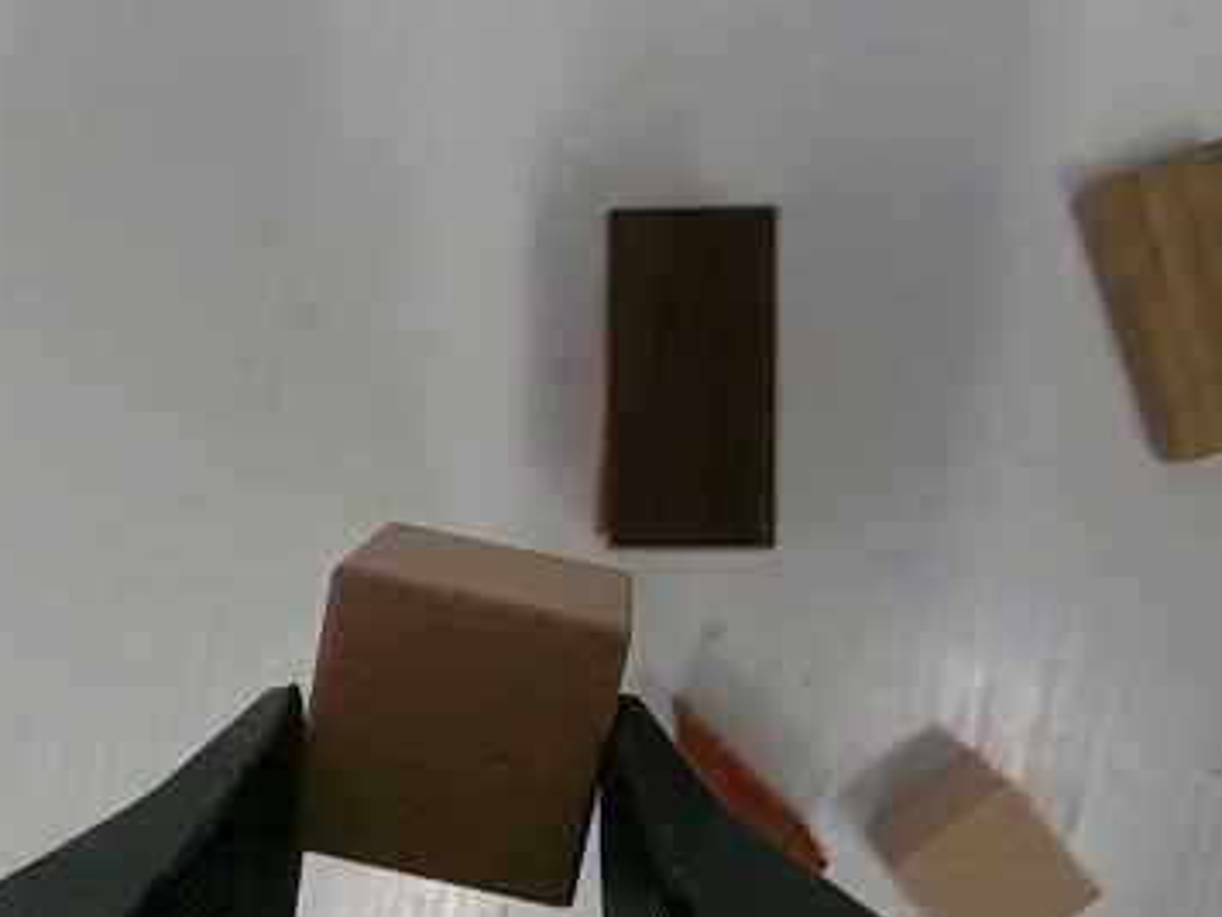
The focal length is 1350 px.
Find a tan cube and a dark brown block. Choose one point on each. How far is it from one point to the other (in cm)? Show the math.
Tan cube: pixel (962, 843), depth ≈ 26.6 cm
Dark brown block: pixel (688, 482), depth ≈ 23.7 cm
Difference in the image plane ≈ 9.1 cm
Depth difference = 26.6 - 23.7 = 2.9 cm
Distance = sqrt(difference in the image plane^2 + depth difference^2) = sqrt(9.1^2 + 2.9^2) = 9.6 cm
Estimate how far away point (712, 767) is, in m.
0.274
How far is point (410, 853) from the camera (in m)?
0.140
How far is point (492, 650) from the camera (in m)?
0.135
